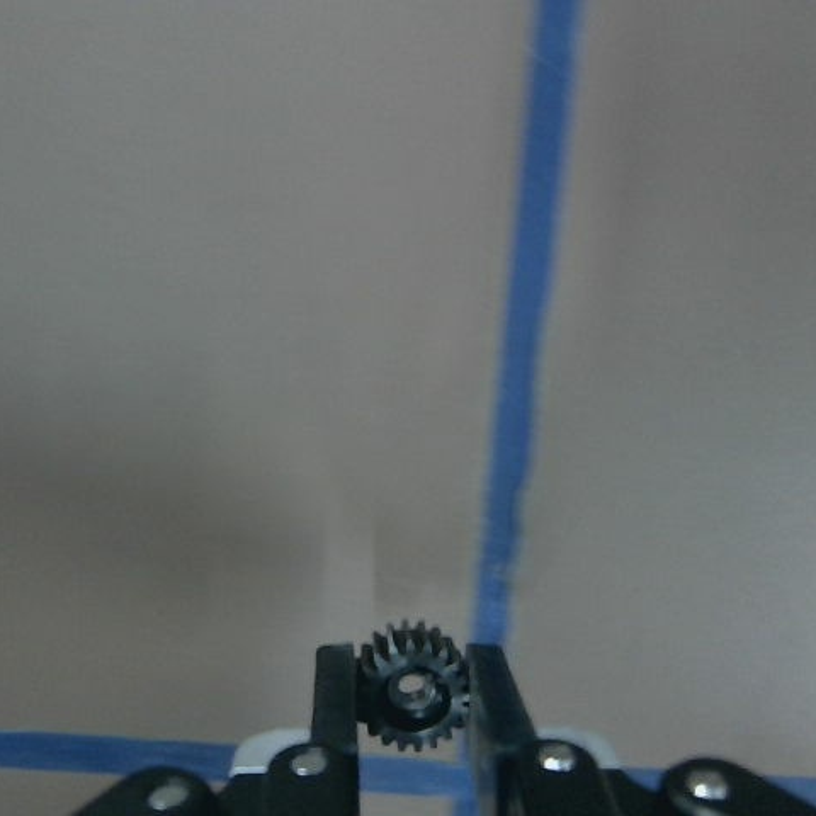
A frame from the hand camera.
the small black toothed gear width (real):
2 cm
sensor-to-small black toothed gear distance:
15 cm
